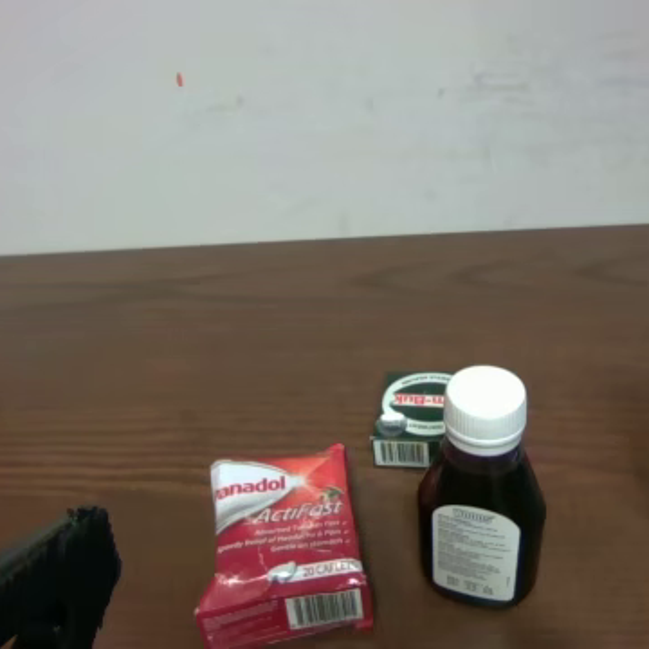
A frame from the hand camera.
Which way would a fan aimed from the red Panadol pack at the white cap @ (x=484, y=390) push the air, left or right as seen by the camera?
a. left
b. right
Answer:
b.
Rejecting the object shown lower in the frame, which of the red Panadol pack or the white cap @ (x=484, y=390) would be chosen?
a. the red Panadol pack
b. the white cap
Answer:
b.
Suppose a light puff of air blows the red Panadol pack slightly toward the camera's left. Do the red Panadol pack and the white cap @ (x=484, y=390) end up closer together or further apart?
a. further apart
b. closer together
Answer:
a.
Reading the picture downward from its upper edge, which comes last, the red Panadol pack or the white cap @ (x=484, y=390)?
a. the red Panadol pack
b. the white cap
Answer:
a.
